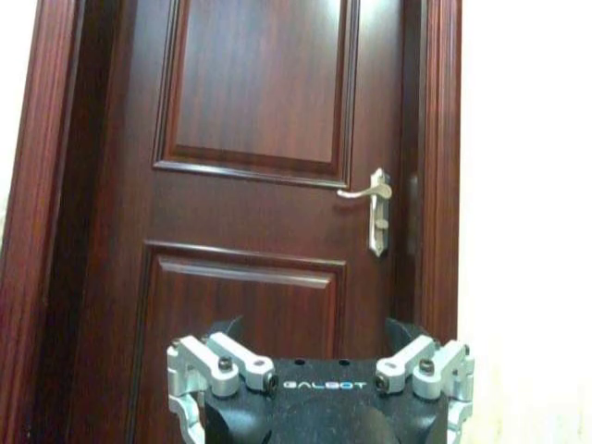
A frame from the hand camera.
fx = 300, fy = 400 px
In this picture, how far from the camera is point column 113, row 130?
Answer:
0.648 metres from the camera.
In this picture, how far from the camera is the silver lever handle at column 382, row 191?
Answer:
0.656 metres from the camera.
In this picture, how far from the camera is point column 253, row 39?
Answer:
0.696 metres from the camera.
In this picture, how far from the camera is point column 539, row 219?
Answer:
0.578 metres from the camera.
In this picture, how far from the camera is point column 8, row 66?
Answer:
0.566 metres from the camera.
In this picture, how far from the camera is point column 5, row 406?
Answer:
0.483 metres from the camera.
